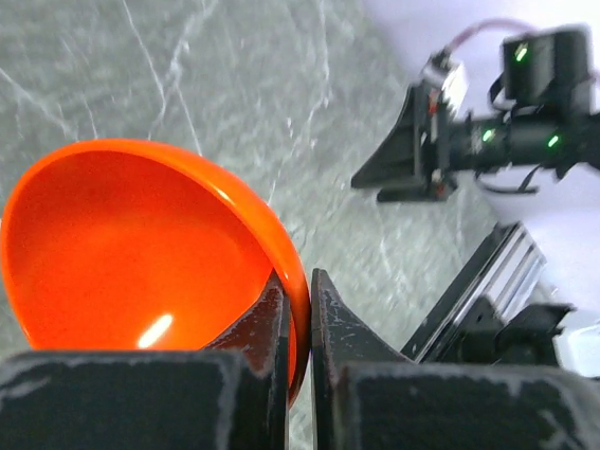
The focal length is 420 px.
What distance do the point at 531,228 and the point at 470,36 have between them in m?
0.35

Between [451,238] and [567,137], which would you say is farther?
[451,238]

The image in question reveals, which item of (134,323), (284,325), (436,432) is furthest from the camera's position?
(134,323)

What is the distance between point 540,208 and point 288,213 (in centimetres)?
48.1

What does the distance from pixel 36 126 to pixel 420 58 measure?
0.57 metres

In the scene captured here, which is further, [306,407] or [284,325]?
[306,407]

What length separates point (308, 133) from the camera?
0.54 m

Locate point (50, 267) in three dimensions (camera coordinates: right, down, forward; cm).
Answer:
(-9.8, 1.7, 16.3)

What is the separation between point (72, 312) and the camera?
170 millimetres

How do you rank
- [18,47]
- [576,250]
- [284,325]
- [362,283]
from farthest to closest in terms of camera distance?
[576,250]
[362,283]
[18,47]
[284,325]

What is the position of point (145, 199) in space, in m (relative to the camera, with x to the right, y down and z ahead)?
(-0.061, -0.010, 0.165)

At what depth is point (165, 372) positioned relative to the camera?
3.4 cm

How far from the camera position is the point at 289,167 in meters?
0.51

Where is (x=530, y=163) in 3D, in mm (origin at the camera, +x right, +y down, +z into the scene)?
(229, -61, 404)

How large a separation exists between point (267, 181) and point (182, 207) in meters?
0.32

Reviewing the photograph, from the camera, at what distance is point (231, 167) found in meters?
0.47

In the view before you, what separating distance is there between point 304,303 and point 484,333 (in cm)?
50.5

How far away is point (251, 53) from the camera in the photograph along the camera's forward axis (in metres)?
0.53

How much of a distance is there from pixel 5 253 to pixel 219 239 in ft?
0.25

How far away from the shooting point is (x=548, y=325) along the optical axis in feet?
1.48

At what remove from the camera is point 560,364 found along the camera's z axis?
43.6cm

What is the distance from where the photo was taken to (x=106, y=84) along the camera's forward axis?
419 millimetres

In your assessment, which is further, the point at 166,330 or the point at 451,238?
the point at 451,238
